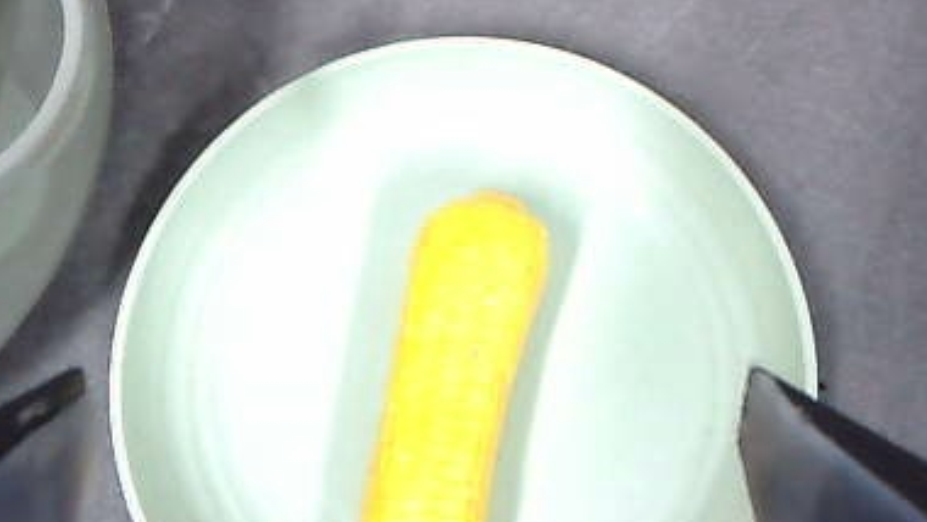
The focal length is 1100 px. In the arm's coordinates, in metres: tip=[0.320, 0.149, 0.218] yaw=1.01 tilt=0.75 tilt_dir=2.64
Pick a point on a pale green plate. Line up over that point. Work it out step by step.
Pale green plate: pixel (267, 284)
Where the gripper would land: (448, 519)
Offset right in the picture ≈ -0.058 m
Offset up in the picture ≈ 0.074 m
Picture right, in the arm's axes = (cos(yaw), sin(yaw)) = (cos(1.01), sin(1.01)) = (0.532, 0.847)
Picture up, in the arm's axes = (-sin(yaw), cos(yaw)) = (-0.847, 0.532)
Move = offset right · picture right + offset up · picture up = -0.058 · (0.532, 0.847) + 0.074 · (-0.847, 0.532) = (-0.094, -0.010) m
New position = tip + move = (0.320, 0.149) + (-0.094, -0.010) = (0.226, 0.139) m
Distance to move = √((-0.094)² + (-0.010)²) = 0.095 m
Lined up before moving (within 0.02 m)? 0.095 ≥ 0.02, so no
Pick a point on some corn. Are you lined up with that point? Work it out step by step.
Corn: pixel (479, 259)
Where the gripper would land: (448, 519)
Offset right in the picture ≈ 0.008 m
Offset up in the picture ≈ 0.070 m
Picture right, in the arm's axes = (cos(yaw), sin(yaw)) = (cos(1.01), sin(1.01)) = (0.532, 0.847)
Picture up, in the arm's axes = (-sin(yaw), cos(yaw)) = (-0.847, 0.532)
Move = offset right · picture right + offset up · picture up = 0.008 · (0.532, 0.847) + 0.070 · (-0.847, 0.532) = (-0.055, 0.044) m
New position = tip + move = (0.320, 0.149) + (-0.055, 0.044) = (0.265, 0.193) m
Distance to move = √((-0.055)² + 0.044²) = 0.070 m
Lined up (within 0.02 m)? 0.070 ≥ 0.02, so no
